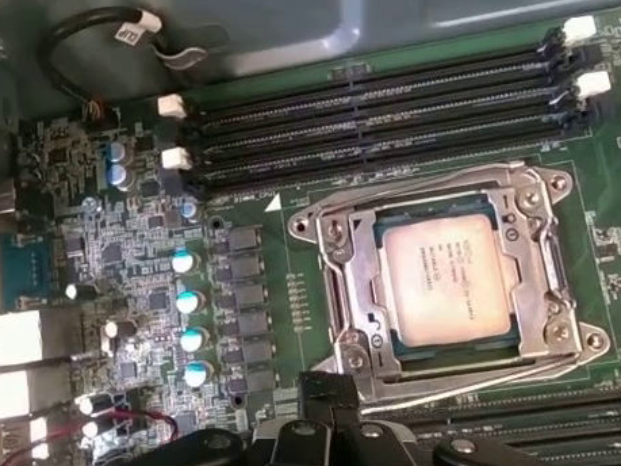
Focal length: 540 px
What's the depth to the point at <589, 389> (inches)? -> Somewhere near 7.2 in.
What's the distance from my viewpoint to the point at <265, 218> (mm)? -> Its depth is about 202 mm.
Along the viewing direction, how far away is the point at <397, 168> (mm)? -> Somewhere near 199 mm.
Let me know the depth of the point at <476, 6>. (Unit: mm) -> Maybe 188 mm.
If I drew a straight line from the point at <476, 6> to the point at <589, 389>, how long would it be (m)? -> I get 0.137 m.
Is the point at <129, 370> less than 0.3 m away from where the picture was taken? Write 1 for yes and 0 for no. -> 1
